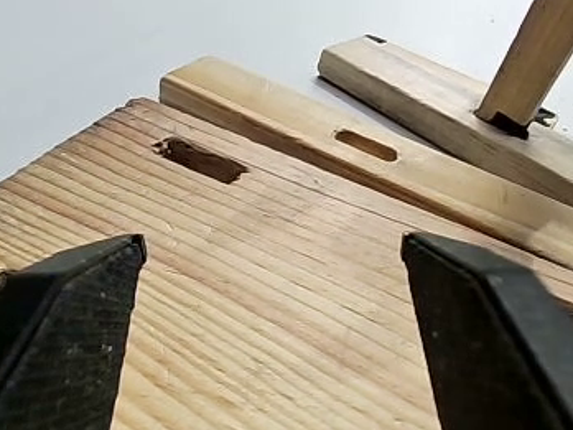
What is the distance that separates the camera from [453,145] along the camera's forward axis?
0.892 ft

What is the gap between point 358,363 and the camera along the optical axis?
14.1 centimetres

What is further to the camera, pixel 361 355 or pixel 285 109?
pixel 285 109

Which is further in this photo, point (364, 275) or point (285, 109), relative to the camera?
point (285, 109)

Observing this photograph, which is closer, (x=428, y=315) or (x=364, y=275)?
(x=428, y=315)

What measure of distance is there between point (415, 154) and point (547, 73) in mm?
75

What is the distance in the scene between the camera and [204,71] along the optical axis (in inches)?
10.16

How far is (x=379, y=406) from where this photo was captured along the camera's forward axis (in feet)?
0.434

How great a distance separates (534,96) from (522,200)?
63mm

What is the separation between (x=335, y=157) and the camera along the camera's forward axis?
0.743 feet

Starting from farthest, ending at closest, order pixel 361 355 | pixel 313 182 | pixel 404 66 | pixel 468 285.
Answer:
pixel 404 66, pixel 313 182, pixel 361 355, pixel 468 285

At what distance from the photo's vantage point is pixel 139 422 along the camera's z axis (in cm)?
11.9

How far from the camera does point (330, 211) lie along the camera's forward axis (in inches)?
7.44

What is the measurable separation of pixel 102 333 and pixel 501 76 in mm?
241

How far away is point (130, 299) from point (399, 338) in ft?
0.290

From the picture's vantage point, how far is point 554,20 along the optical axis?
233mm

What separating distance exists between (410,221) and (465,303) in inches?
4.83

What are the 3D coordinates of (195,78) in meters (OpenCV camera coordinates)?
(-0.046, -0.069, 0.249)

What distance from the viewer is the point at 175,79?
246 mm

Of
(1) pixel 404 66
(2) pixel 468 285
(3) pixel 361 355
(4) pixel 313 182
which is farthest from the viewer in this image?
(1) pixel 404 66

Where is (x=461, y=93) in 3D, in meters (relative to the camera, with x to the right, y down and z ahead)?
(0.099, -0.069, 0.289)

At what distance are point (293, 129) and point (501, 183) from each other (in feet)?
0.314

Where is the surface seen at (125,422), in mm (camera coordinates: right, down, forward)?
(-39, 50, 119)
